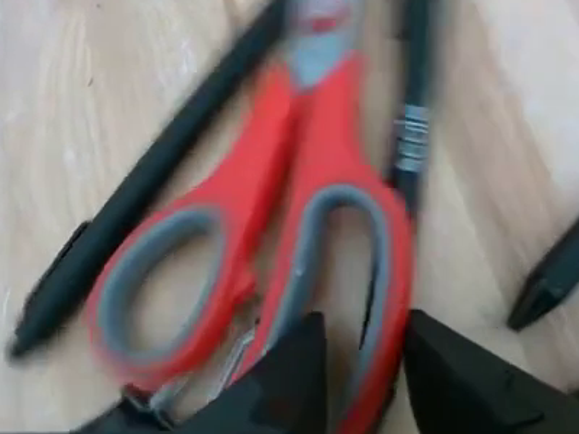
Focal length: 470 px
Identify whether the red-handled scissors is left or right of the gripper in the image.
Left.
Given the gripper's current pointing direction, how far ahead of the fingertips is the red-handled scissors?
Around 14 millimeters.
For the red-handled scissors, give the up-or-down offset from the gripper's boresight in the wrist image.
Up by 41 millimeters.
